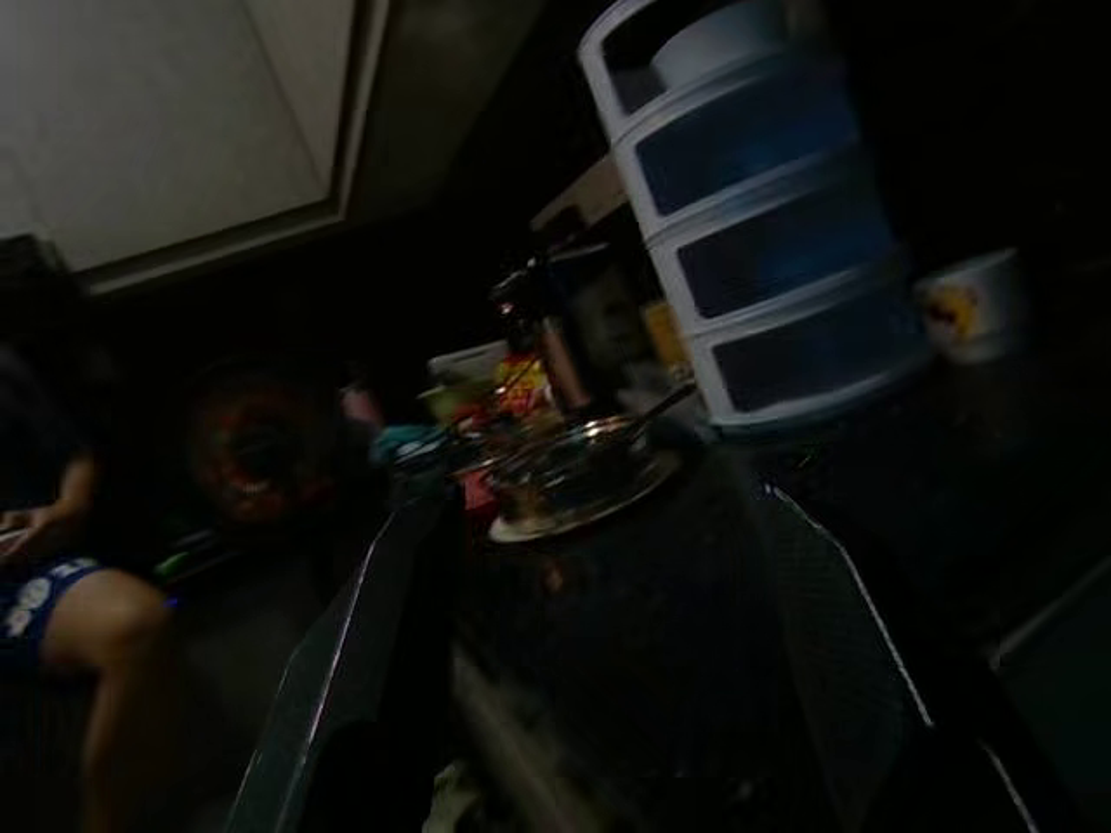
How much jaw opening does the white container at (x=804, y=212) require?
Probably around 11.0 cm.
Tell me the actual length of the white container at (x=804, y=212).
Maybe 21.3 cm.
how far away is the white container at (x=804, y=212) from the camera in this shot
Looks like 65.6 cm.
